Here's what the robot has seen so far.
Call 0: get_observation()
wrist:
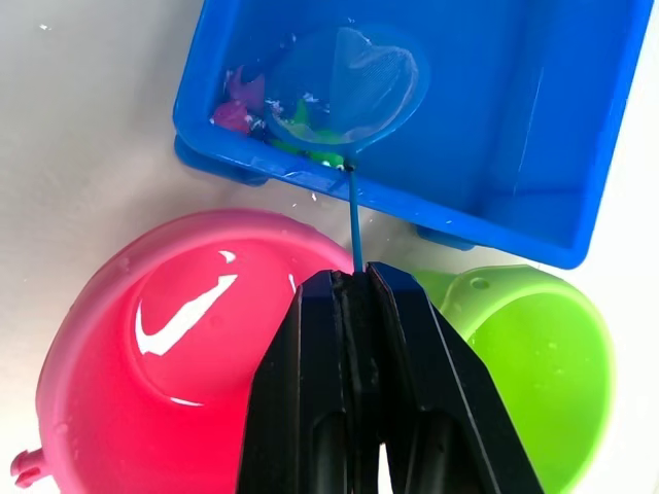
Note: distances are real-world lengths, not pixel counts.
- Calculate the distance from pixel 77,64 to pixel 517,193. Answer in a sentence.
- A string stretched from pixel 77,64 to pixel 517,193 would measure 21.5 centimetres.
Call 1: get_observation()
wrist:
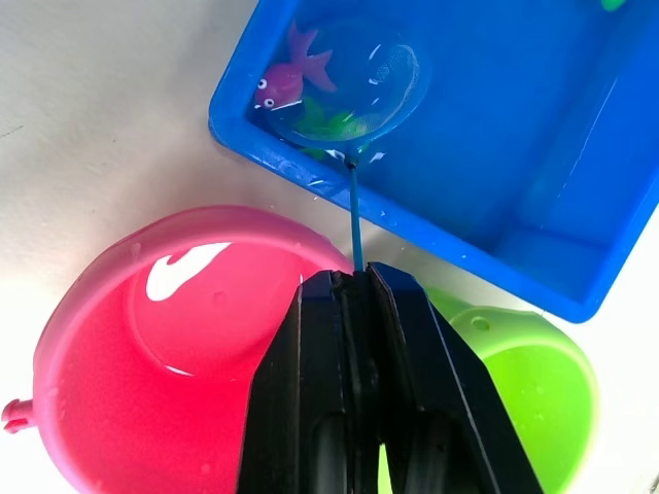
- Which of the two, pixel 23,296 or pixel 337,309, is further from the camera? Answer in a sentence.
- Measured from the camera, the farther of pixel 23,296 and pixel 337,309 is pixel 23,296.
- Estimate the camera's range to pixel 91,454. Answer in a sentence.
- Measured from the camera, pixel 91,454 is 12.4 centimetres away.
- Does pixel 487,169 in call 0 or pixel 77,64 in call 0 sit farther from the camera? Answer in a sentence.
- Of pixel 487,169 in call 0 and pixel 77,64 in call 0, the more remote from the camera is pixel 487,169 in call 0.
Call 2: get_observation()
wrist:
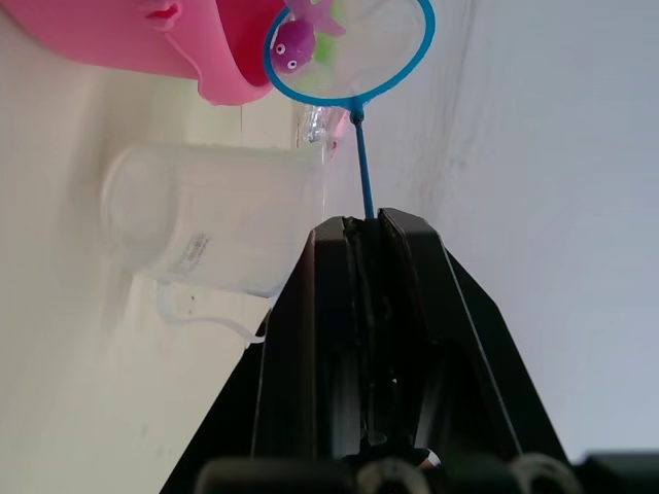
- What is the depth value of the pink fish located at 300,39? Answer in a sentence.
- From where the picture was taken, the pink fish located at 300,39 is about 16.4 centimetres away.
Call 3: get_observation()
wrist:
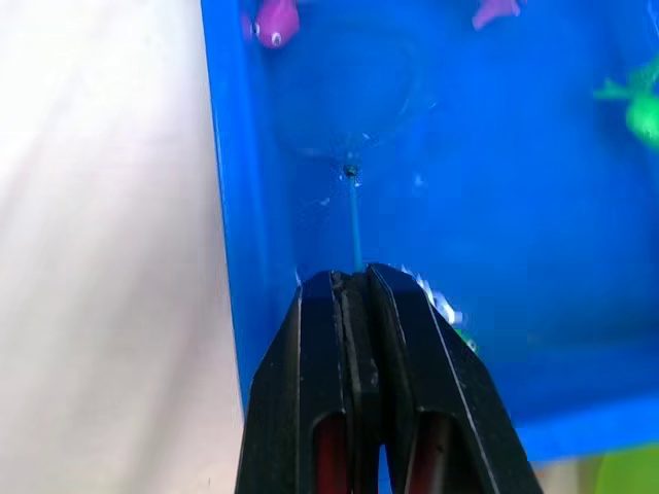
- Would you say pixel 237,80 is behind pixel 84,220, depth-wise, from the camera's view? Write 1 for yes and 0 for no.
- 0
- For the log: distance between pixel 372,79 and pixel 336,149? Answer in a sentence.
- The distance from pixel 372,79 to pixel 336,149 is 3.3 centimetres.
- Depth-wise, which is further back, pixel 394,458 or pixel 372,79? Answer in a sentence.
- Of pixel 394,458 and pixel 372,79, the camera is farther from pixel 372,79.
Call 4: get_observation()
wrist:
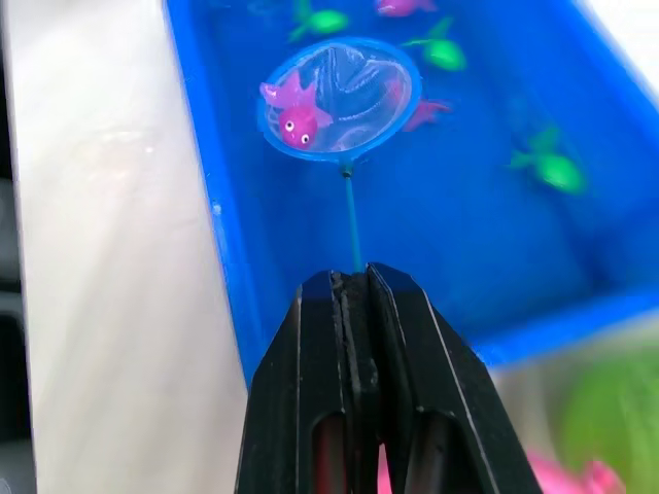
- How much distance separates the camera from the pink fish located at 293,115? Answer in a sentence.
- In camera coordinates, the pink fish located at 293,115 has a depth of 18.4 centimetres.
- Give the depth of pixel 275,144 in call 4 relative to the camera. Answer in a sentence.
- Pixel 275,144 in call 4 appears at a camera distance of 17.8 centimetres.
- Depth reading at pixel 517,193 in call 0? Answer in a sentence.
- Pixel 517,193 in call 0 appears at a camera distance of 21.5 centimetres.
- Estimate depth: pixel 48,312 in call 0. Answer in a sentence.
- Pixel 48,312 in call 0 sits 16.5 centimetres from the camera.
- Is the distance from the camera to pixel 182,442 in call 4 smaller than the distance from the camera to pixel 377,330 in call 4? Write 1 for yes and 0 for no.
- 0
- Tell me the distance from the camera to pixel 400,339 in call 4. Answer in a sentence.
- Along the camera's viewing axis, pixel 400,339 in call 4 is 6.3 centimetres out.
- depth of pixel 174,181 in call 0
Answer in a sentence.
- Pixel 174,181 in call 0 appears at a camera distance of 17.8 centimetres.
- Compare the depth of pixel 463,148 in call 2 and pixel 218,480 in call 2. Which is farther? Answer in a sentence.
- Measured from the camera, the farther of pixel 463,148 in call 2 and pixel 218,480 in call 2 is pixel 463,148 in call 2.
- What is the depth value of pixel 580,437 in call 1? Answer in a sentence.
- The distance from the camera to pixel 580,437 in call 1 is 17.7 centimetres.
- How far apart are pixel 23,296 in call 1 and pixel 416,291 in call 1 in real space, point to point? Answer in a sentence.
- Pixel 416,291 in call 1 lies at a distance from pixel 23,296 in call 1 of about 17.9 centimetres.
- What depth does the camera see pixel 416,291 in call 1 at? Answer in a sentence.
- The picture puts pixel 416,291 in call 1 at a depth of 7.4 centimetres.
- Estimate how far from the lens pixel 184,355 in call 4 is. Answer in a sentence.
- Pixel 184,355 in call 4 appears at a camera distance of 19.0 centimetres.
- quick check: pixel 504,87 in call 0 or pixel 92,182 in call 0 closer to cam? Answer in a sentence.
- Of pixel 504,87 in call 0 and pixel 92,182 in call 0, the lower depth value goes to pixel 92,182 in call 0.
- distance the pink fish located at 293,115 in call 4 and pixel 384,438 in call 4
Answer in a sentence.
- The Euclidean distance from the pink fish located at 293,115 in call 4 to pixel 384,438 in call 4 measures 15.2 centimetres.
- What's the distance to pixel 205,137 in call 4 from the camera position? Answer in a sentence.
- Seen from the camera, pixel 205,137 in call 4 lies at a depth of 19.1 centimetres.
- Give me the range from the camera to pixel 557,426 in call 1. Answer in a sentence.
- The depth at pixel 557,426 in call 1 is 18.2 centimetres.
